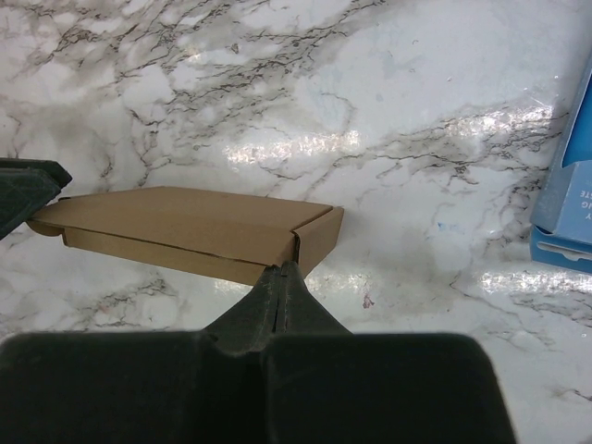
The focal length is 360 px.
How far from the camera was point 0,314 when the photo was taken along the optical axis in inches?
13.56

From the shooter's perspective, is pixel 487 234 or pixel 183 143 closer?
pixel 487 234

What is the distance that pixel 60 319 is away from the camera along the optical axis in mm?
319

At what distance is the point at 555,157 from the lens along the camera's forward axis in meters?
0.18

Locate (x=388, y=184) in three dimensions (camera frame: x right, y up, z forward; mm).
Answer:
(53, 23, 214)

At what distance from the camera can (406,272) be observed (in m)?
0.22

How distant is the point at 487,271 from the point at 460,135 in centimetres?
7.7

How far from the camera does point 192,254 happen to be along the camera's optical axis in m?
0.15

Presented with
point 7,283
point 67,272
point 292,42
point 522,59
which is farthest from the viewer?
point 7,283

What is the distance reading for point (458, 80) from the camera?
195 millimetres

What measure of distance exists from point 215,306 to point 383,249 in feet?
0.42

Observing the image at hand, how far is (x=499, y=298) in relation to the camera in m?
0.20

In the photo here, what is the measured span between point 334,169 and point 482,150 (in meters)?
0.08

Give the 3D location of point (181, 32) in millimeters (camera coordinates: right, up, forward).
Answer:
(-79, 130, 245)

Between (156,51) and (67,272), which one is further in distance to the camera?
(67,272)

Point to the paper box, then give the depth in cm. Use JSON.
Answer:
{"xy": [185, 217], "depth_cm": 17.6}

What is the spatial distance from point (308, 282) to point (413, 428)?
8.27 inches

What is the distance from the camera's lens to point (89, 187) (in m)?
0.29
